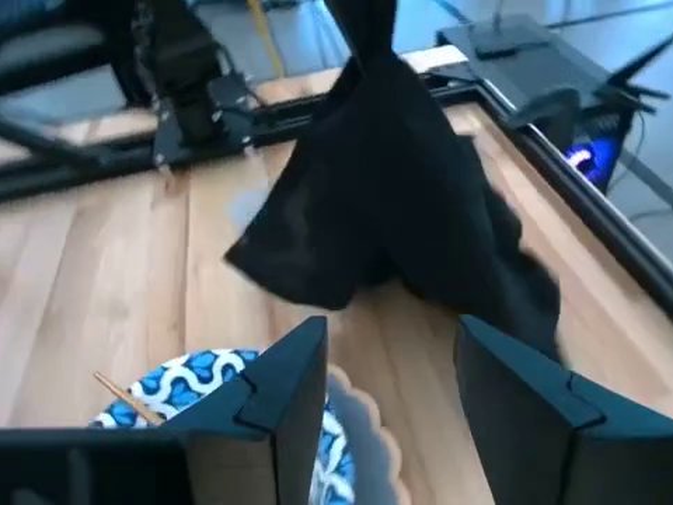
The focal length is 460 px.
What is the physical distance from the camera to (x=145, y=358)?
0.389 metres

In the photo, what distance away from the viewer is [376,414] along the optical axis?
31.1 centimetres

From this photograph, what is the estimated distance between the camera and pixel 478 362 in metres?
0.090

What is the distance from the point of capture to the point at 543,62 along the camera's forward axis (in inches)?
39.56

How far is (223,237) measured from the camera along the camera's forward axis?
48.2 centimetres

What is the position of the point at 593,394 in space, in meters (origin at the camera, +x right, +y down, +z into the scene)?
(0.039, 0.021, 0.067)

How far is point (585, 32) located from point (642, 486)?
319.1 centimetres

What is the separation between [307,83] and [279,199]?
0.456 metres

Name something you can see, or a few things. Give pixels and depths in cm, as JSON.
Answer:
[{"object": "napkin", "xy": [391, 223], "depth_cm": 26.4}]

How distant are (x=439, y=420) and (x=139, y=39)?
47.4cm

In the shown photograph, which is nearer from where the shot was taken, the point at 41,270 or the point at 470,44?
the point at 41,270

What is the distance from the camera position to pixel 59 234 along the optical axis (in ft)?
1.704

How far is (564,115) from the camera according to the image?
53.9 centimetres

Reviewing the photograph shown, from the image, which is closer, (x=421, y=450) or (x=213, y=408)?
(x=213, y=408)

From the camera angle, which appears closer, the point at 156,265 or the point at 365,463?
the point at 365,463

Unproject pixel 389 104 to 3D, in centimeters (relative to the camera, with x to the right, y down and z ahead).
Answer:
(2.6, -7.2, 22.5)

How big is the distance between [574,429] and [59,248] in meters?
0.555

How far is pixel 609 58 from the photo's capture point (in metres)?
2.365
